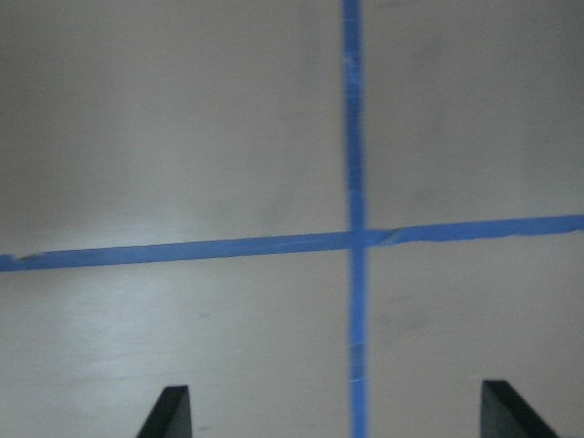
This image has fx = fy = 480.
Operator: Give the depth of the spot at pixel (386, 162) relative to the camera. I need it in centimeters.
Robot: Approx. 25.8 centimetres.
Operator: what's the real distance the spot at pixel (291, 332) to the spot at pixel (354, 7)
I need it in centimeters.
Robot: Approx. 17.9 centimetres.
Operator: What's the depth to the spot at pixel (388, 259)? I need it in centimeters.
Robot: Approx. 26.8 centimetres.
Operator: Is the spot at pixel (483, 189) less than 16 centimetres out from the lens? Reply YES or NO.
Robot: NO.
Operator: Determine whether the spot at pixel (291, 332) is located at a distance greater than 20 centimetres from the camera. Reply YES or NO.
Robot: YES.
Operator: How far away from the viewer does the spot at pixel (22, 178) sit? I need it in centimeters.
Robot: Approx. 25.8 centimetres.
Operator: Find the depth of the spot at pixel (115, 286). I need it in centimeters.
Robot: Approx. 27.0 centimetres.
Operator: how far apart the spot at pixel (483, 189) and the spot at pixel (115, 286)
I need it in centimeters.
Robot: Approx. 21.2 centimetres.
